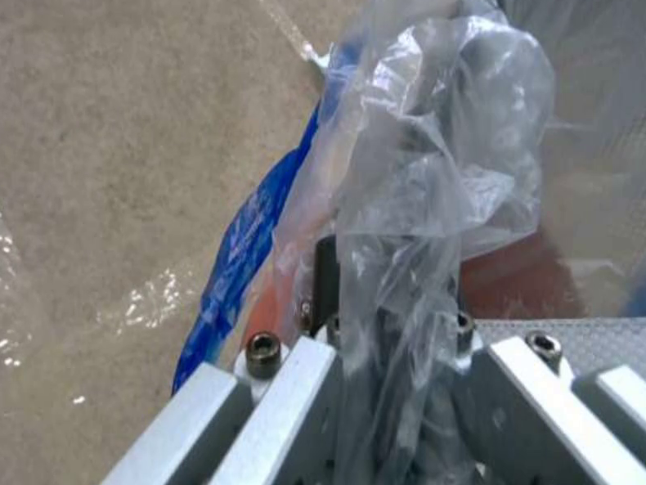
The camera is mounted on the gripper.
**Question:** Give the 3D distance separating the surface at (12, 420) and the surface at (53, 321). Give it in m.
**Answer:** approx. 0.076 m

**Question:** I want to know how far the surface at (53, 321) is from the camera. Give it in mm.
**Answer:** approx. 413 mm

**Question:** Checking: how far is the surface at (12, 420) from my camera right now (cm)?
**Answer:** approx. 36.7 cm

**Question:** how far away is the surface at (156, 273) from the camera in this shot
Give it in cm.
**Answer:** approx. 47.3 cm

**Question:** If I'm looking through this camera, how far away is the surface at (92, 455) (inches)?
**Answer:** approx. 14.8 in

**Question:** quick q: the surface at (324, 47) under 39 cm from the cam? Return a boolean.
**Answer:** false

